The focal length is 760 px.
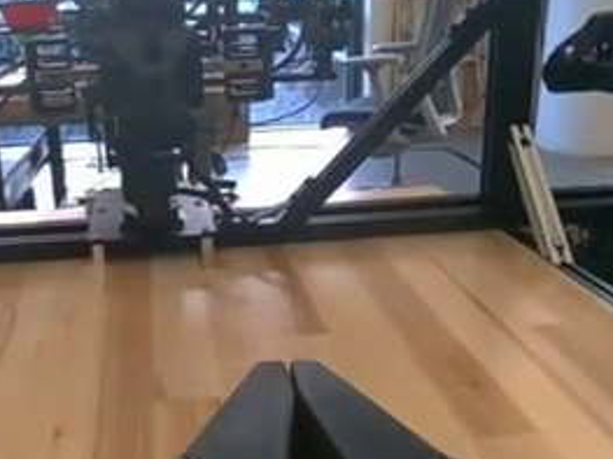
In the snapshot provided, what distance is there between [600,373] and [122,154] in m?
0.453

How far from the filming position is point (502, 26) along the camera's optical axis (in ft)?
2.567

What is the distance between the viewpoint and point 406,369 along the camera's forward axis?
52.9 centimetres

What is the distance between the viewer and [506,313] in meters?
0.624

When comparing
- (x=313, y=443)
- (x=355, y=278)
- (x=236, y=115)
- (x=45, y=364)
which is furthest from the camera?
(x=355, y=278)

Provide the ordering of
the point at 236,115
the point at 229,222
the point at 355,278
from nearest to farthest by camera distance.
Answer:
the point at 236,115
the point at 355,278
the point at 229,222

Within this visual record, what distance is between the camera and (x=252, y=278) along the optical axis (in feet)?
2.280

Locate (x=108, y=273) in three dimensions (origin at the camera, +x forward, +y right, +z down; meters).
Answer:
(0.710, -0.191, 0.043)

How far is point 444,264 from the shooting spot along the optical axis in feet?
2.411

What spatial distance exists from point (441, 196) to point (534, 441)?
45.5cm

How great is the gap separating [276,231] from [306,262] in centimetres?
7.0

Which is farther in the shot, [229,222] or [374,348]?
[229,222]

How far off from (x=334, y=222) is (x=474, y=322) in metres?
0.239

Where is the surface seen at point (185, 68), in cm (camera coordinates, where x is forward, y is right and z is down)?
(56.5, -9.2, -12.0)

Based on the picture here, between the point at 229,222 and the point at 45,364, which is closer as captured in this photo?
the point at 45,364

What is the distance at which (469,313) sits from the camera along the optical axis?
0.623 metres

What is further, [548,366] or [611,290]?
[611,290]

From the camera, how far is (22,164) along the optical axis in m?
2.581

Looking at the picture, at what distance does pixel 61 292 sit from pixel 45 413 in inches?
8.35

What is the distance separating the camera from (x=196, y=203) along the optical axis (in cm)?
79.6

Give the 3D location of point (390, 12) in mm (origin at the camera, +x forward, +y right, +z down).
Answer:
(4079, 427, -1133)

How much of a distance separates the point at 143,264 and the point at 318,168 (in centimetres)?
20.9

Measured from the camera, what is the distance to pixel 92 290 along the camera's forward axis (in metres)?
0.670
